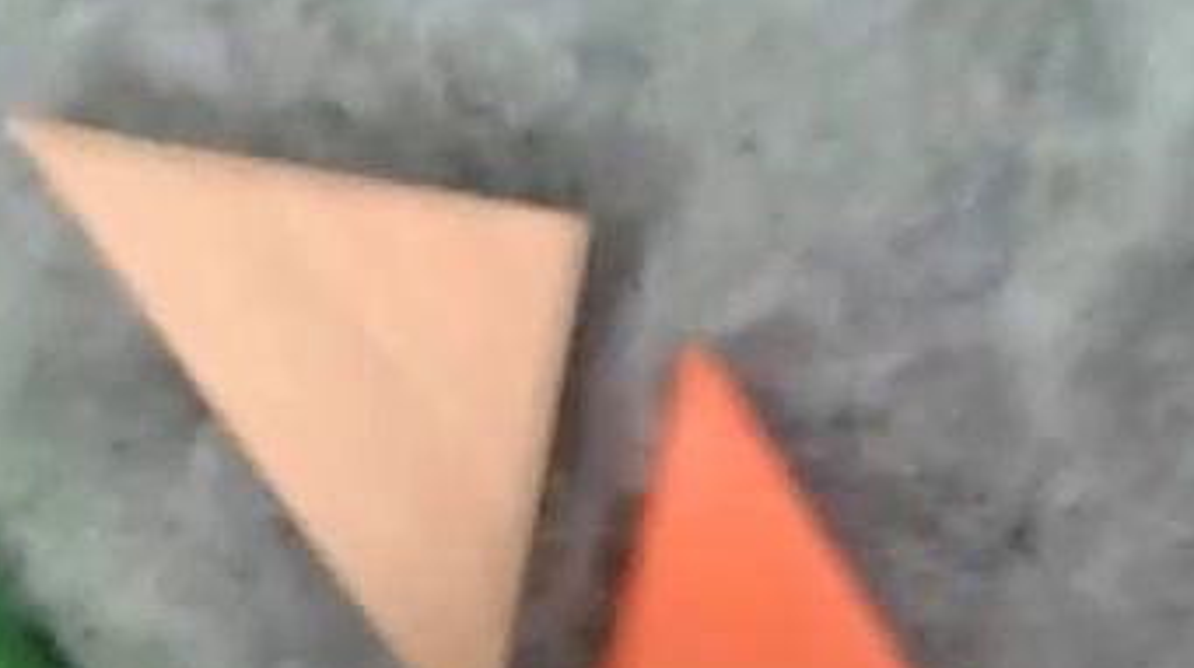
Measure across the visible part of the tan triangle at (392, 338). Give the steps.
Real size ≈ 2.4 cm
Opposite edges: (239, 450), (564, 213)
Size in pixels = sqrt((564 - 239)^2 + (450 - 213)^2) = 402 px
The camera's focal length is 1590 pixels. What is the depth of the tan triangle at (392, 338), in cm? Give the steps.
Distance = focal length * real size / size in pixels = 1590 * 2.4 / 402 = 9.5 cm
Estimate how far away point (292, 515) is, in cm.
10.6
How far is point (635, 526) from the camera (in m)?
0.105
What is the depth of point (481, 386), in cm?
9.5
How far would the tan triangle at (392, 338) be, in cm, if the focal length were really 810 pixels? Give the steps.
Distance = focal length * real size / size in pixels = 810 * 2.4 / 402 = 4.8 cm
